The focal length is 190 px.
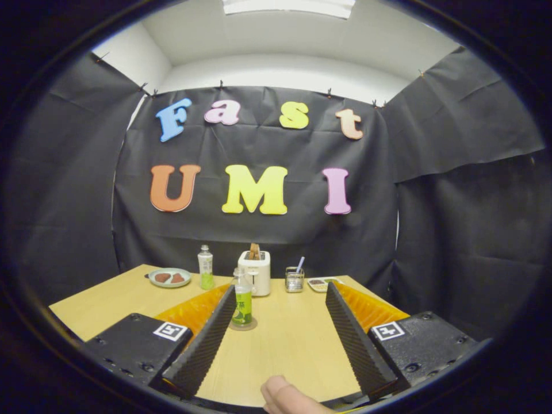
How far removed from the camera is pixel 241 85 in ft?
3.421

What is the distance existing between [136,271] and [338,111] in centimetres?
166.1

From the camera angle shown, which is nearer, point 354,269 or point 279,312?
point 279,312

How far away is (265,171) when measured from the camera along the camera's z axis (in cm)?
98.4

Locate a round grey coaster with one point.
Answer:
(244,327)

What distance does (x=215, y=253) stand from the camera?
0.894 m

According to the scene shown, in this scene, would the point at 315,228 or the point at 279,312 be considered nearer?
the point at 279,312

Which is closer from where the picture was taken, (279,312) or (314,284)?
(279,312)

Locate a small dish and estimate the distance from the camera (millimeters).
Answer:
(321,283), 762 millimeters

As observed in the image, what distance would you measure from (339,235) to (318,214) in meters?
0.188

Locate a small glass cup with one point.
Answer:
(294, 280)

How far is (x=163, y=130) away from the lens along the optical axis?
0.931 m

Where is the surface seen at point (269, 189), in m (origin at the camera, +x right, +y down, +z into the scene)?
(-0.035, -0.106, 0.973)

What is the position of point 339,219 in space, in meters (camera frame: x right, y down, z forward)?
(0.354, 0.082, 0.992)

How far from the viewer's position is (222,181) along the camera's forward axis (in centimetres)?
94.9

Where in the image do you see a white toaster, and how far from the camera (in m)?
(256, 271), 0.635 m

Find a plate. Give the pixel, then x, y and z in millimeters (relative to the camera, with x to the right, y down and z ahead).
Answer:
(169, 278), at (-477, 358, 667)

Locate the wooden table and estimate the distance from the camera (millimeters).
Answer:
(284,345), 328 millimeters

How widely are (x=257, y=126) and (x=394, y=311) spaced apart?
44.93 inches

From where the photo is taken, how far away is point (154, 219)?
866 millimetres

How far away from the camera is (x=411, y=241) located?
0.850 meters

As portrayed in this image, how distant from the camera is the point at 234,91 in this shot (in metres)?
1.027

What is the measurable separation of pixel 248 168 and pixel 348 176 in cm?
57.3
